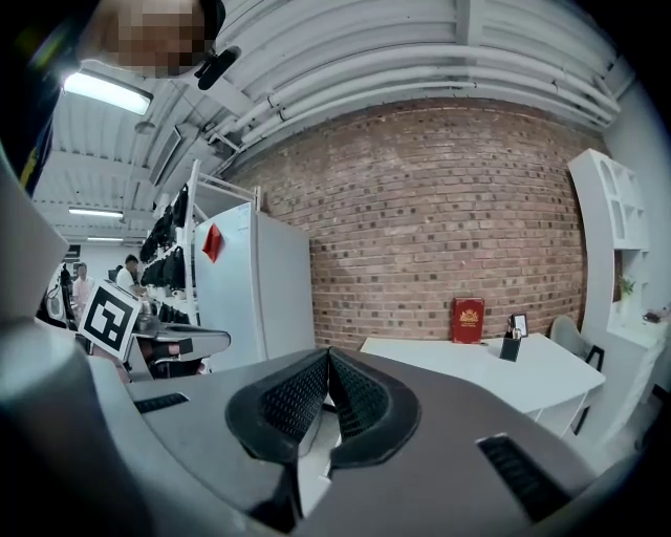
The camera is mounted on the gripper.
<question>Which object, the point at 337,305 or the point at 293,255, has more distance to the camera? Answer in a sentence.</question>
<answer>The point at 337,305 lies farther out.</answer>
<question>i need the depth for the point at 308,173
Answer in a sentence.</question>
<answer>That's 112.0 cm.</answer>
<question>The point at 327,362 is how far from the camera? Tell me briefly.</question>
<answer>9.9 cm from the camera.</answer>
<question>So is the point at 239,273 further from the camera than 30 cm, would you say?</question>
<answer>Yes</answer>
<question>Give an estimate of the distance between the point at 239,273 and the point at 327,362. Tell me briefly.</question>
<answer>Roughly 63.7 cm in a straight line.</answer>
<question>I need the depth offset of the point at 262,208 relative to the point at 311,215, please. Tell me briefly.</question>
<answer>Something like 18.8 cm.</answer>
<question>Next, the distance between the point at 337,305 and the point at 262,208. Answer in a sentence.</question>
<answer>That's roughly 109.8 cm.</answer>
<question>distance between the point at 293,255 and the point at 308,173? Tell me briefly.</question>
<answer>Looks like 73.0 cm.</answer>
